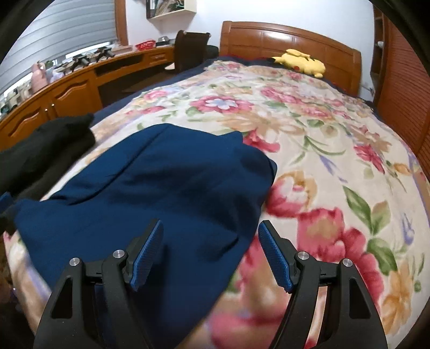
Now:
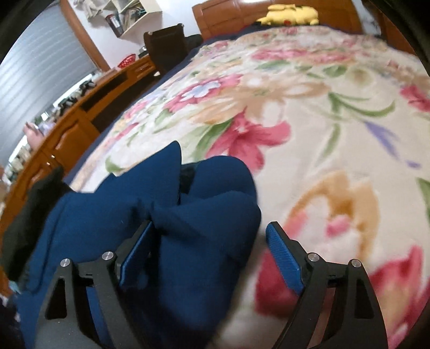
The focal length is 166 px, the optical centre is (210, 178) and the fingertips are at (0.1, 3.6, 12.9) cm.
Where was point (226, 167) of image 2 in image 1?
[249, 151]
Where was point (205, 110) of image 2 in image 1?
[229, 120]
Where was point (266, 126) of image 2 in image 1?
[267, 142]
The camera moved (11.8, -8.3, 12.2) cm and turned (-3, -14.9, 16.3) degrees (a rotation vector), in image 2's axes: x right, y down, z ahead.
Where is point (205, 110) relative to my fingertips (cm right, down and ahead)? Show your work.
In image 1: (229, 120)
Lens distortion: small
Without the rotation = (229, 120) rotated by (3, 14.9, -16.3) degrees = (255, 97)
Disparity in x = 255 - 205 = 50 px
Pixels from centre = 255 - 210 = 45 px
Depth = (focal length × move right - pixels from centre × move ahead) / disparity = (166 × 11.8 - 45 × 12.2) / 50 = (1958.8 - 549) / 50 = 1409.8 / 50 = 28.2 cm
Right of the camera ≈ -0.9 cm
Down from the camera ≈ -12.3 cm
From the fingertips = (right, down, depth) - fingertips = (-0.9, -12.3, 28.2) - (0.1, 3.6, 12.9) = (-1.0, -15.9, 15.3) cm
Between the fingers? no
